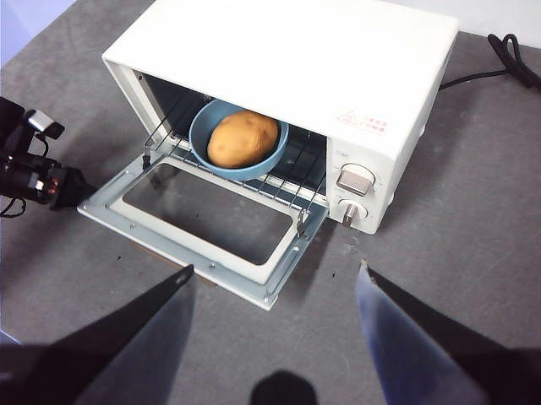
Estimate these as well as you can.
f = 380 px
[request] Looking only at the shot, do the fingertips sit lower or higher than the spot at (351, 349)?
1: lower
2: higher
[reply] 2: higher
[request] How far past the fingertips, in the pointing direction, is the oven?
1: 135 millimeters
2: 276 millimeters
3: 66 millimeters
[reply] 2: 276 millimeters
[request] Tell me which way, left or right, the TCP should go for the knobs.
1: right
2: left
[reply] 1: right
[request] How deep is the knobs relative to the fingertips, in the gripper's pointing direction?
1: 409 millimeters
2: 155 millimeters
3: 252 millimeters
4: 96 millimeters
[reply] 3: 252 millimeters
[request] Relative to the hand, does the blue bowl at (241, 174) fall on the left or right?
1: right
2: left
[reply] 2: left
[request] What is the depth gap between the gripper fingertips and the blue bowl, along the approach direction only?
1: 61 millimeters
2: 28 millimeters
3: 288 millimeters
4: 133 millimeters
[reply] 3: 288 millimeters
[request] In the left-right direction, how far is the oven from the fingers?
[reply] Right: 11 millimeters
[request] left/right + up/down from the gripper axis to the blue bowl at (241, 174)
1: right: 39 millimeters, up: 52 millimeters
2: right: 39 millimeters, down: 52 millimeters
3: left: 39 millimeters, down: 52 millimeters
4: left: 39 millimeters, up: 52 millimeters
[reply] 3: left: 39 millimeters, down: 52 millimeters
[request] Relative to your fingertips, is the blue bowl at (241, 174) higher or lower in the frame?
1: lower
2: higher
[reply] 2: higher
